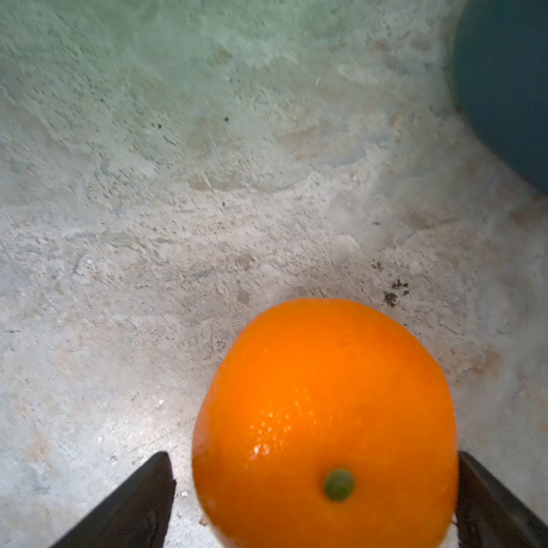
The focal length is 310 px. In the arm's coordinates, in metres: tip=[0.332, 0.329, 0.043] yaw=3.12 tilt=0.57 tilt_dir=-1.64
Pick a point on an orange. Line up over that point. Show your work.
Orange: at (323, 417)
Going straight down, the gripper lands at: (308, 465)
Gap right in the picture ≈ 0.002 m
Gap up in the picture ≈ 0.021 m
Picture right, in the arm's axes = (cos(yaw), sin(yaw)) = (cos(3.12), sin(3.12)) = (-1.000, 0.022)
Picture up, in the arm's axes = (-sin(yaw), cos(yaw)) = (-0.022, -1.000)
Move = gap right × picture right + gap up × picture up = 0.002 × (-1.000, 0.022) + 0.021 × (-0.022, -1.000) = (-0.002, -0.021) m
Target = tip + move = (0.332, 0.329) + (-0.002, -0.021) = (0.330, 0.308) m
Length of the move = √((-0.002)² + (-0.021)²) = 0.021 m
Lined up before the move (within 0.02 m)? 0.021 ≥ 0.02, so no
